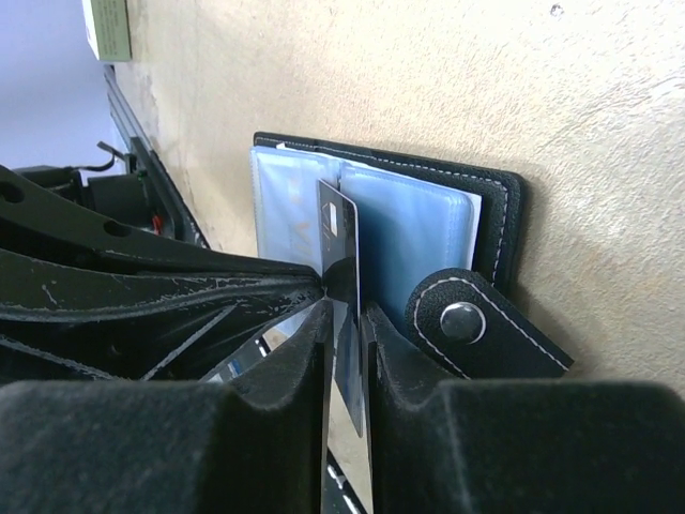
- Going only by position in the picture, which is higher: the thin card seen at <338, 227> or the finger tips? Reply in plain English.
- The thin card seen at <338, 227> is higher in the picture.
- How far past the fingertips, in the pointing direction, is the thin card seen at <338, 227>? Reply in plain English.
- The along-axis distance from the fingertips to the thin card seen at <338, 227> works out to 23 mm.
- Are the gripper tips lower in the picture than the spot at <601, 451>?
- No.
